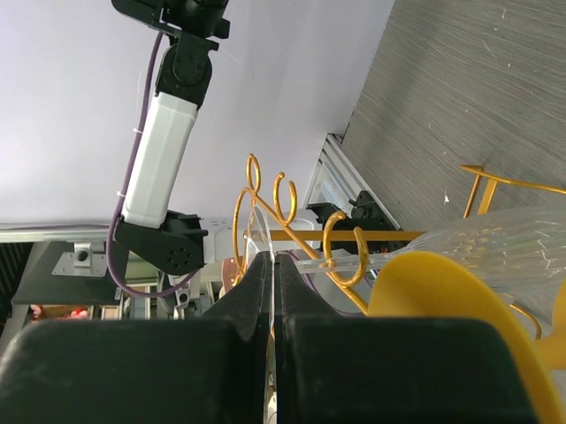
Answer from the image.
[INFO] depth reading for the point at column 467, row 173: 48 cm
[INFO] distance from camera to the point at column 523, row 61: 41 cm
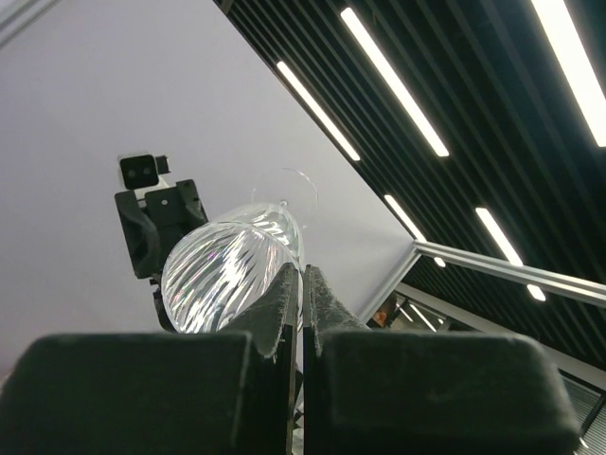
[INFO] depth reading for the point at column 361, row 53: 249 cm
[INFO] distance from camera to the point at column 554, row 41: 148 cm
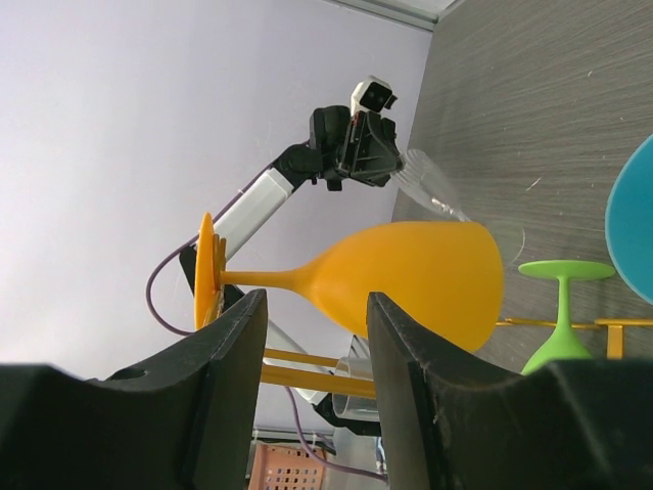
[INFO] depth reading for the point at column 300, row 450: 98 cm
[INFO] distance from camera to the point at column 56, row 27: 76 cm
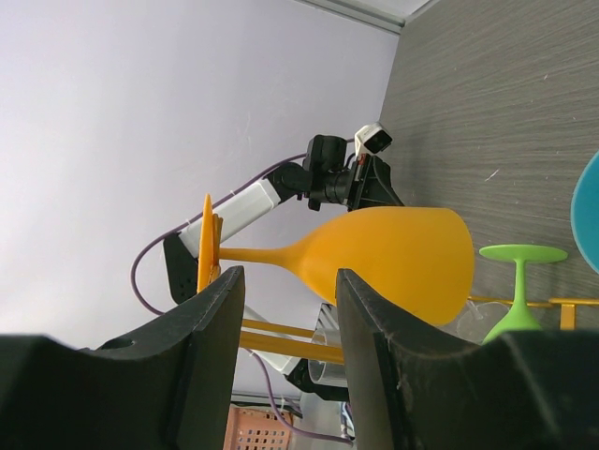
[INFO] depth reading for the point at column 307, row 97: 88 cm
[INFO] distance from camera to the point at column 232, row 125: 86 cm
